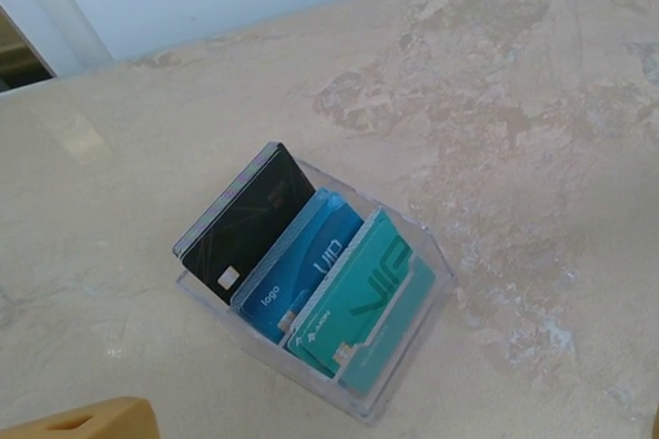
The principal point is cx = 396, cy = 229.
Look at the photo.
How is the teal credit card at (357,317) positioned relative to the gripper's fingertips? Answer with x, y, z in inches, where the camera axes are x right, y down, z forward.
(-0.9, 0.6, 7.3)
